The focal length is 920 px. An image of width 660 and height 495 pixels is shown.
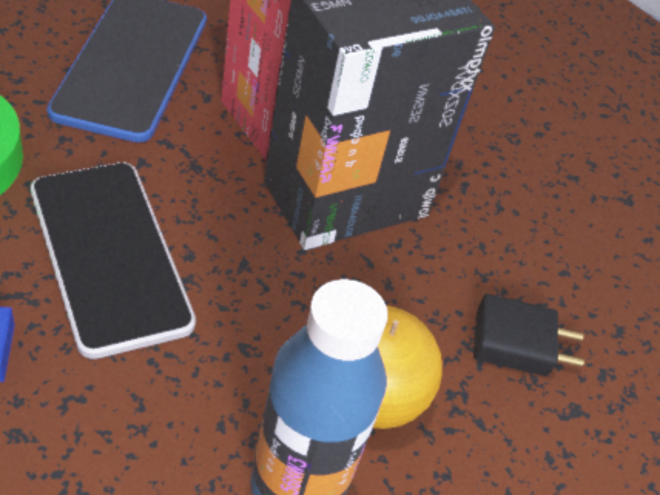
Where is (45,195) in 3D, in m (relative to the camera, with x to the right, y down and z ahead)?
(-0.179, -0.033, 0.565)

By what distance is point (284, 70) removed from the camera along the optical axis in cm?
53.8

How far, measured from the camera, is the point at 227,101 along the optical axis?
25.62 inches

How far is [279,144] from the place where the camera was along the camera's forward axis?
1.877ft

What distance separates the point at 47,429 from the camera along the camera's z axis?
1.543 feet

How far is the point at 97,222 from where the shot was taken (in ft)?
1.83

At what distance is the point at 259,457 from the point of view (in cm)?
43.7

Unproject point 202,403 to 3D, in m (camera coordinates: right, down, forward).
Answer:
(-0.070, 0.085, 0.496)

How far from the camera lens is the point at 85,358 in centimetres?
50.2

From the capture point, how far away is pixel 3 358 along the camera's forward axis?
47.8 cm

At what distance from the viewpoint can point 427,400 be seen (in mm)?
478
